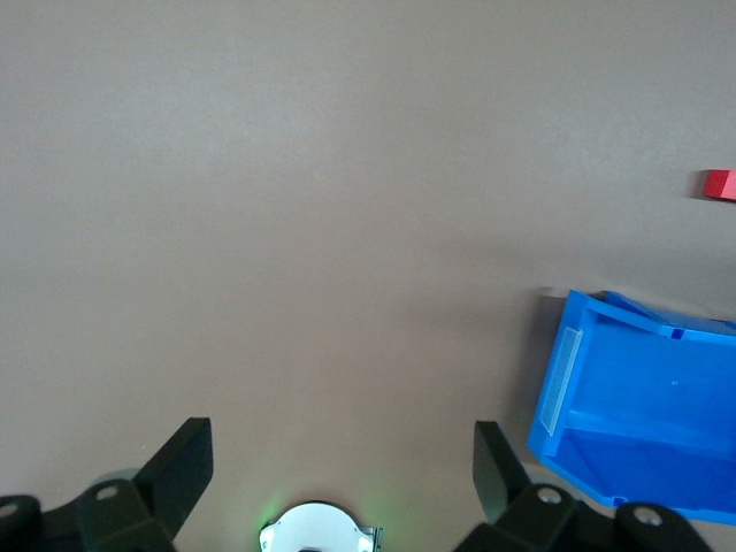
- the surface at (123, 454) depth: 28.1 in.
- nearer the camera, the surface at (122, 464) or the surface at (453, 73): The surface at (453, 73).
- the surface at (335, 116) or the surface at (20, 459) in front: The surface at (335, 116).
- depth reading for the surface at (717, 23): 21.9 in.
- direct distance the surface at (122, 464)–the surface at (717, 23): 41.5 in.
